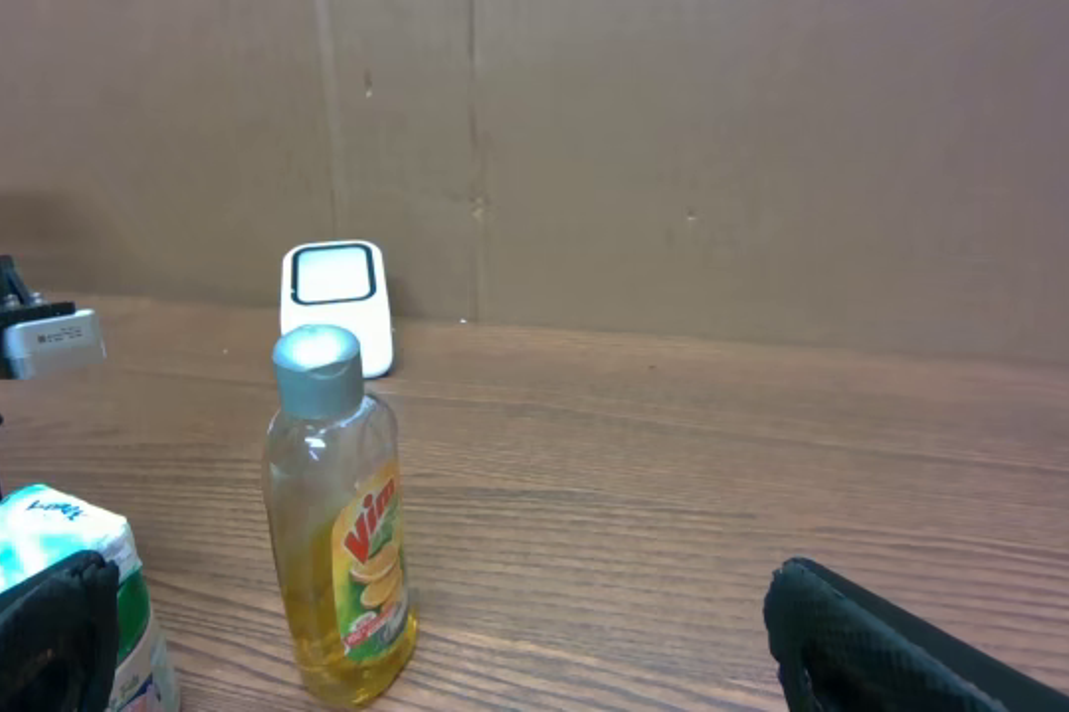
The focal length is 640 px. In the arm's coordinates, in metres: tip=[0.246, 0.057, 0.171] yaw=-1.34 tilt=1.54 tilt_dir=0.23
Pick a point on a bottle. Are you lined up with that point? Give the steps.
Bottle: pixel (333, 477)
Where the gripper would land, going straight down: below the image
Error right in the image ≈ -0.050 m
Error up in the image ≈ 0.120 m
Image right, in the arm's axes = (cos(yaw), sin(yaw)) = (cos(-1.34), sin(-1.34)) = (0.229, -0.973)
Image up, in the arm's axes = (-sin(yaw), cos(yaw)) = (0.973, 0.229)
Move = error right × image right + error up × image up = -0.050 × (0.229, -0.973) + 0.120 × (0.973, 0.229) = (0.105, 0.076) m
Target = tip + move = (0.246, 0.057) + (0.105, 0.076) = (0.351, 0.133) m
Distance to move = √(0.105² + 0.076²) = 0.130 m
Lined up (within 0.02 m)? 0.130 ≥ 0.02, so no
